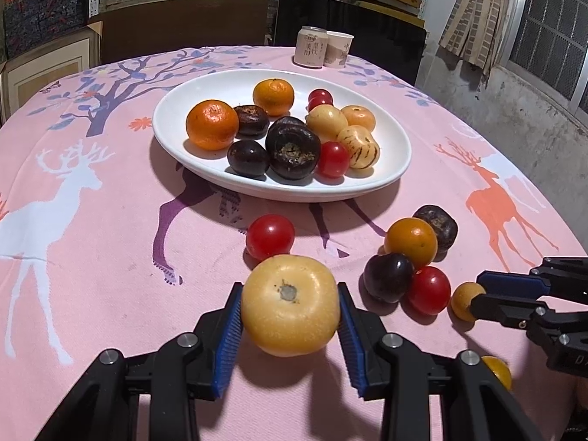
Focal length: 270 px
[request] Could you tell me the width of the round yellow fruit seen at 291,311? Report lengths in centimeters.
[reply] About 3.8 centimeters
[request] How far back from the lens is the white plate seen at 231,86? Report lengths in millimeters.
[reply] About 305 millimeters
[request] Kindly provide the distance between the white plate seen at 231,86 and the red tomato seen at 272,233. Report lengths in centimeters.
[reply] About 24.6 centimeters
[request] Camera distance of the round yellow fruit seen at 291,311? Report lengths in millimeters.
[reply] About 93 millimeters
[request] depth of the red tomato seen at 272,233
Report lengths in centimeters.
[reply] About 15.2 centimeters
